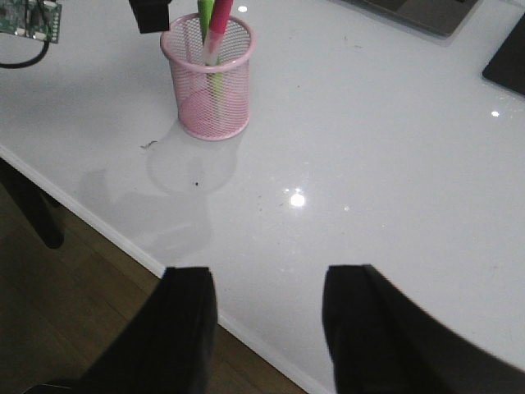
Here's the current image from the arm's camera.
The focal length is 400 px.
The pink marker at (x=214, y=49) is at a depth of 380 millimetres.
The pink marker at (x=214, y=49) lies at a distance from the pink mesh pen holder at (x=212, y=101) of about 48 millimetres.
